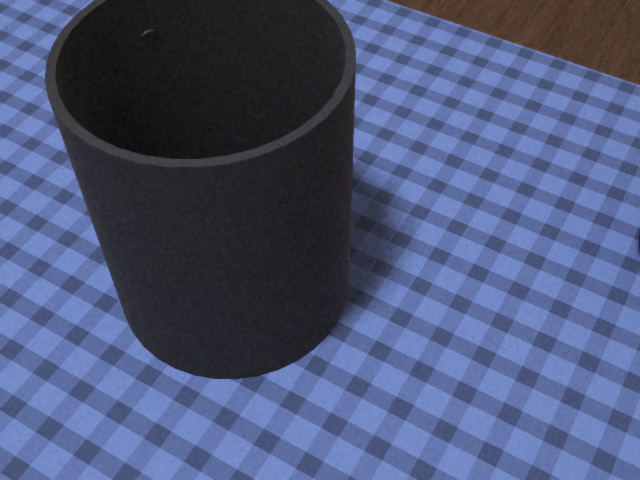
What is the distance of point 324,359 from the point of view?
12.22 inches

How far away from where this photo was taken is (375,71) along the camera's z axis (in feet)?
1.35

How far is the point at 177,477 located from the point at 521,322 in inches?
5.53

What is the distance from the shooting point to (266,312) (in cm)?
27.6

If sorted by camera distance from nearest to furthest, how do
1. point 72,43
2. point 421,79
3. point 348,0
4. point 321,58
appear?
point 72,43 < point 321,58 < point 421,79 < point 348,0

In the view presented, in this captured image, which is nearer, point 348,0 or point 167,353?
point 167,353

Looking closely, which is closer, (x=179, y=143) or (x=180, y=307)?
(x=180, y=307)

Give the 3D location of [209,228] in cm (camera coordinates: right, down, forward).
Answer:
(-3.2, -0.3, 23.7)

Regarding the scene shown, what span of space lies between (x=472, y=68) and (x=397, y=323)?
0.514 feet

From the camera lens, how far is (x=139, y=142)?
0.31m

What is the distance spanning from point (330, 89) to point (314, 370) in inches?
4.06

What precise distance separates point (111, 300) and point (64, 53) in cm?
11.1

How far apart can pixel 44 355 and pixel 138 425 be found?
4.9 centimetres

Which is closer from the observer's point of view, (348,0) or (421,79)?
(421,79)

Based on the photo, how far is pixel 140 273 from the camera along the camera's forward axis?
10.41 inches

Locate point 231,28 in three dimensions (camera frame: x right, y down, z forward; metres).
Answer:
(-0.031, -0.074, 0.289)

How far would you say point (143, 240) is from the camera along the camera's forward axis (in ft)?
0.81

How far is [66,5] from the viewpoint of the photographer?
0.45 meters

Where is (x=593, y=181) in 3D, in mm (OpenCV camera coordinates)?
(120, -26, 365)

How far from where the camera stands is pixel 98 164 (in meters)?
0.23

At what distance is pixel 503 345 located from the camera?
31.3 centimetres

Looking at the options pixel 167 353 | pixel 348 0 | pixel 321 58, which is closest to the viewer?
pixel 321 58

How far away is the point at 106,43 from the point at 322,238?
0.313ft
